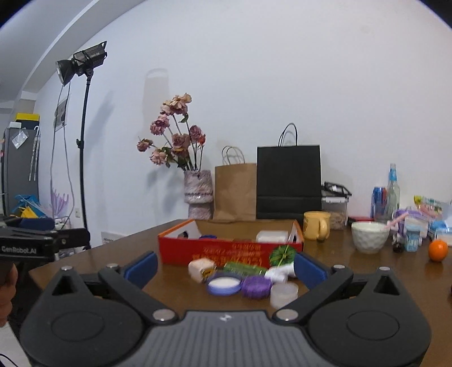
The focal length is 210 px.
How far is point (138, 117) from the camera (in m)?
1.132
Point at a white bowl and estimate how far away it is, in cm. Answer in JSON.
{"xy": [369, 236], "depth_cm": 44.1}
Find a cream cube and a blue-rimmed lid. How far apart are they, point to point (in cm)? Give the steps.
Cream cube: pixel (201, 270), depth ~ 38.2 cm
Blue-rimmed lid: pixel (224, 284), depth ~ 35.9 cm
Difference across the image ~ 4.7 cm
Depth difference = 38.2 - 35.9 = 2.3 cm
Straight-line distance = sqrt(difference across the image**2 + depth difference**2) = sqrt(4.7**2 + 2.3**2) = 5.2 cm
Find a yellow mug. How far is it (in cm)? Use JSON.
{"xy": [316, 224], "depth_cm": 61.8}
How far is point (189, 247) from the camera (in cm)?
44.9
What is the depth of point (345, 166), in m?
0.772
